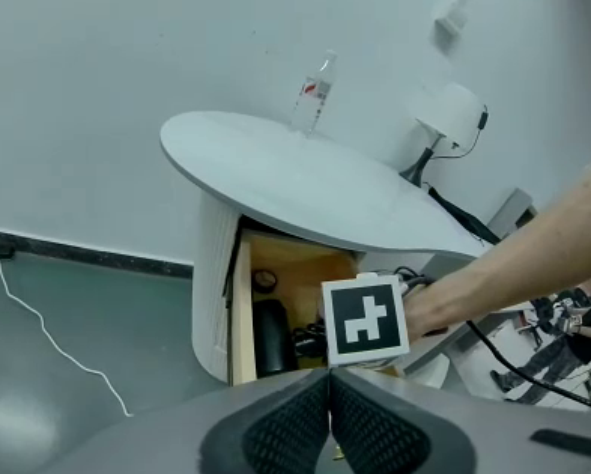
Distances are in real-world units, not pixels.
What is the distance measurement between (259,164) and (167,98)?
53.4 cm

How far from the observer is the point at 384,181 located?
1.844 feet

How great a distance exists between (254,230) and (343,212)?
18.7cm

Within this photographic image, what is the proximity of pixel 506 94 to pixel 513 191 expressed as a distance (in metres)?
0.63

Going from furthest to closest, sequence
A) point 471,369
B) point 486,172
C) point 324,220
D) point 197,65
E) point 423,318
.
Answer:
point 471,369 → point 486,172 → point 197,65 → point 324,220 → point 423,318

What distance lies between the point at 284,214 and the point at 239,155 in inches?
5.87

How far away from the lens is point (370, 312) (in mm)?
169

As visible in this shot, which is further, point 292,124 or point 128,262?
point 128,262

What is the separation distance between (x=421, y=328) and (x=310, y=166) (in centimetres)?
32.3

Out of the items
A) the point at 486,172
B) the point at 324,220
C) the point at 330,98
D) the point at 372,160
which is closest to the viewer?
the point at 324,220

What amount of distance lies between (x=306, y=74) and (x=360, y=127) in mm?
253

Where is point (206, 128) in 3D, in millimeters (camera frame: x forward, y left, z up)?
(380, 158, 192)

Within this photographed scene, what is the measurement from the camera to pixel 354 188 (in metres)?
0.40

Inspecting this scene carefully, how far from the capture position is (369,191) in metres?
0.42

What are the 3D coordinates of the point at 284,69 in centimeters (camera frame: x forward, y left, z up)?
(60.6, 4.2, 49.6)

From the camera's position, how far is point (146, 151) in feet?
2.23

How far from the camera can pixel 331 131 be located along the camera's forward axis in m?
0.74

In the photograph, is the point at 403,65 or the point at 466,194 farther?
the point at 466,194

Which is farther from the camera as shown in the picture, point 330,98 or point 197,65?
point 330,98

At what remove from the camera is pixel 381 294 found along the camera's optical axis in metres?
0.17

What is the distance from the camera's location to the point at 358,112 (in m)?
0.71

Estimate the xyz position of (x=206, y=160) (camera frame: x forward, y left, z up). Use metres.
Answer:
(0.275, 0.111, 0.096)

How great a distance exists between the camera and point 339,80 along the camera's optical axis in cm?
64.3
